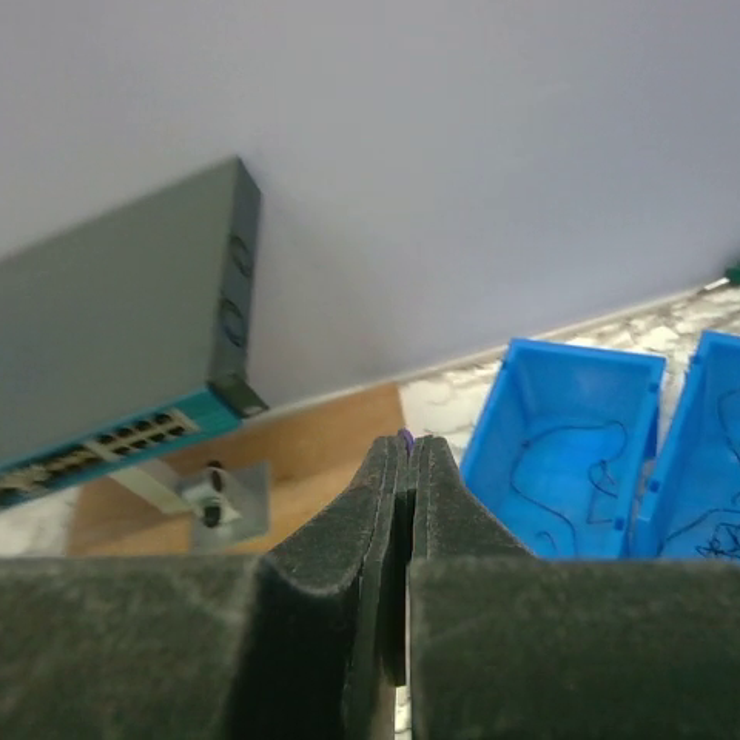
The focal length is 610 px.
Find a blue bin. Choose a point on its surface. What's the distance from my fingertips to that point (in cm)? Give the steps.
Where the fingertips would meet: pixel (414, 453), depth ~ 14.9 cm
Blue bin: pixel (566, 427), depth ~ 66.0 cm
Ahead = object depth - fingertip depth = 66.0 - 14.9 = 51.1 cm
Right of the fingertips ~ 14.5 cm
Down from the fingertips ~ 4.0 cm
Distance = sqrt(ahead**2 + right**2 + down**2) = sqrt(51.1**2 + 14.5**2 + 4.0**2) = 53.3 cm
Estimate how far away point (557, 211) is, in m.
0.641
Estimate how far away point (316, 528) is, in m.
0.089
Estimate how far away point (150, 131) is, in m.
0.522
